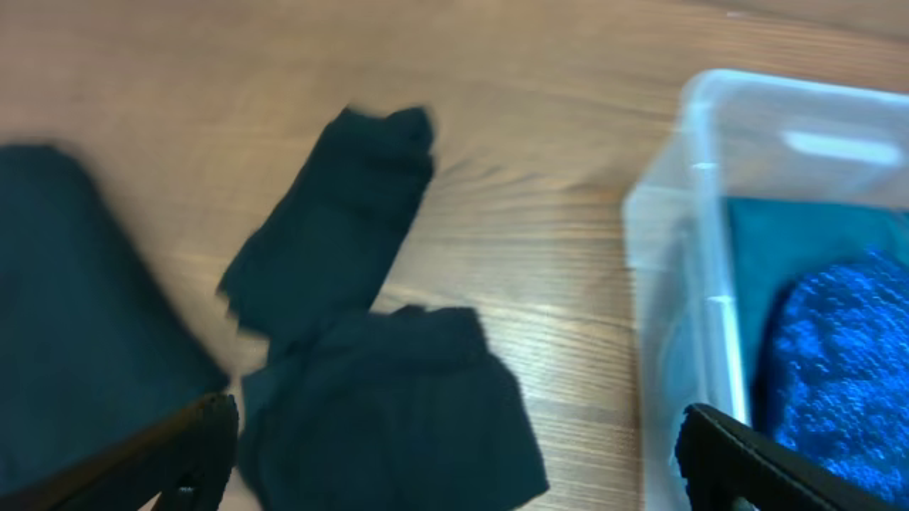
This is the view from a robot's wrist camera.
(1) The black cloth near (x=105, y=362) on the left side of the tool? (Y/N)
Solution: Y
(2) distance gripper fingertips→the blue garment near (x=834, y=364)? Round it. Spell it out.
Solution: thirty-two centimetres
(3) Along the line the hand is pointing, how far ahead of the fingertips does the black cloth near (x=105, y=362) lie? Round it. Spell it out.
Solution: fifteen centimetres
